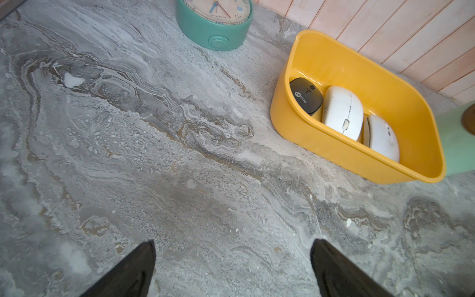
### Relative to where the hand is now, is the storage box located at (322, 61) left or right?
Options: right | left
right

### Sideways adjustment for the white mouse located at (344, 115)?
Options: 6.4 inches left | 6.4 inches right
6.4 inches right

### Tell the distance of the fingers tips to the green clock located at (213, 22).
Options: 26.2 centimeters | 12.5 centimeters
26.2 centimeters

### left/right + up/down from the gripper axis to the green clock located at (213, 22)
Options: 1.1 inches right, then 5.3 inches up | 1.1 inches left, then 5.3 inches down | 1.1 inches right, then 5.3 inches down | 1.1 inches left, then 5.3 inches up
1.1 inches left, then 5.3 inches up

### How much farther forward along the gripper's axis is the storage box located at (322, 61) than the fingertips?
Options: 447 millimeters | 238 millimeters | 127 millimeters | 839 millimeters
238 millimeters

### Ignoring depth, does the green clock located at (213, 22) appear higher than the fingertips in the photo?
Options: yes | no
yes

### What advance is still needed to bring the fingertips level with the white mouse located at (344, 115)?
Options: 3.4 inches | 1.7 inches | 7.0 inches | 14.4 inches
7.0 inches

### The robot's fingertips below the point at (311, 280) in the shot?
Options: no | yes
no

